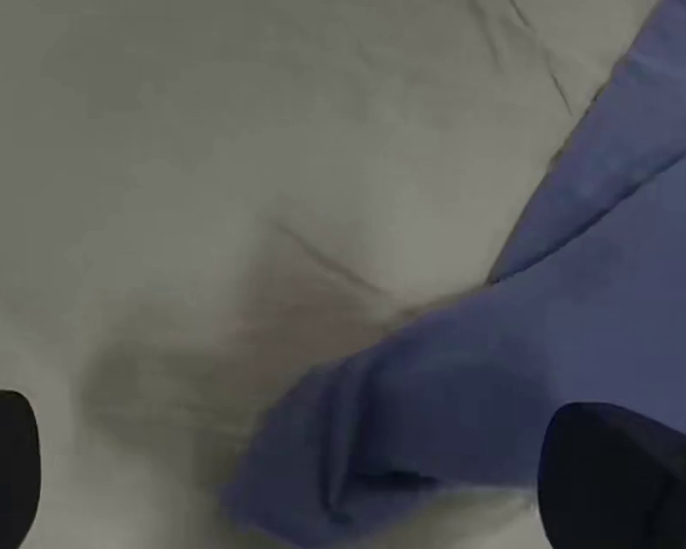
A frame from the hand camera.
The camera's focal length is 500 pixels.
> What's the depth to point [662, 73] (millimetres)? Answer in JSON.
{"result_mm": 280}
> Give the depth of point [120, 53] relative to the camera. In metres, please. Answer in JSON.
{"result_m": 0.261}
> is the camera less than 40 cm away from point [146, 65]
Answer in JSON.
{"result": true}
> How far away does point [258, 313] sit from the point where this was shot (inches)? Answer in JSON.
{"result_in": 7.8}
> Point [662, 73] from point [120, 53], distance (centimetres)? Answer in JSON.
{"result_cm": 36.1}
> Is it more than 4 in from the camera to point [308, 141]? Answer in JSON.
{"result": true}
